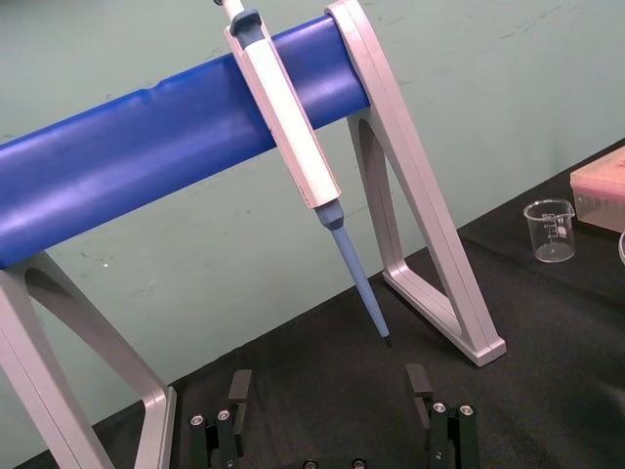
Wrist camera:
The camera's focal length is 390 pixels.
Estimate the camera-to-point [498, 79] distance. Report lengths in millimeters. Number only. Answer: 743
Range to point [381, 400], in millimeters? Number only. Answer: 280
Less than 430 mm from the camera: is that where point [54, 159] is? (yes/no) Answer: yes
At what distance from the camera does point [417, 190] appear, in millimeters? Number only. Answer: 256
